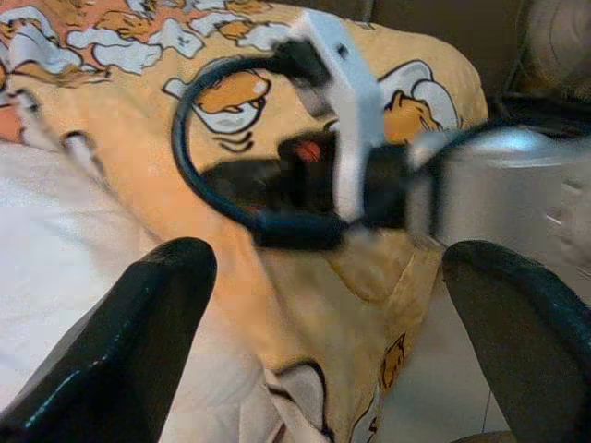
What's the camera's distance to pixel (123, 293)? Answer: approximately 6.8 cm
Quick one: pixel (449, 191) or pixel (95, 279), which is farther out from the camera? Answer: pixel (95, 279)
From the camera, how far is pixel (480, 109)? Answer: approximately 73.5 cm
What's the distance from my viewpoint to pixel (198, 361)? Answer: approximately 27.7 cm
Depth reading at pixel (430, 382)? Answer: approximately 85.9 cm
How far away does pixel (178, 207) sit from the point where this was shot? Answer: approximately 30.7 cm
